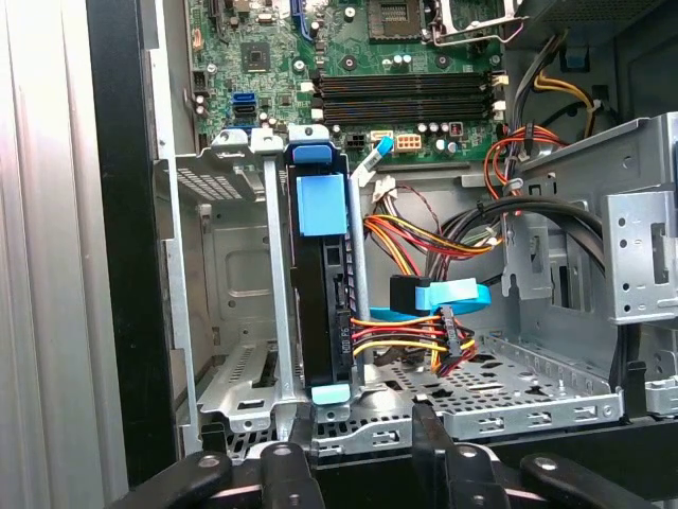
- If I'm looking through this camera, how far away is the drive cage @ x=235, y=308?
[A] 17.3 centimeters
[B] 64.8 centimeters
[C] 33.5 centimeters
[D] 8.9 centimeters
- C
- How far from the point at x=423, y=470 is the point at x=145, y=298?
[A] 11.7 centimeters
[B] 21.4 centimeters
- A
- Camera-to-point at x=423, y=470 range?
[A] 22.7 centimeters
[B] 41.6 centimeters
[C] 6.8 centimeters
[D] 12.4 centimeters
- D
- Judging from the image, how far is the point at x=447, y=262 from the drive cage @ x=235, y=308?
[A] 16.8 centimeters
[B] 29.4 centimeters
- A
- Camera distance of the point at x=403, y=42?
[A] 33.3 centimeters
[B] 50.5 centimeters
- A
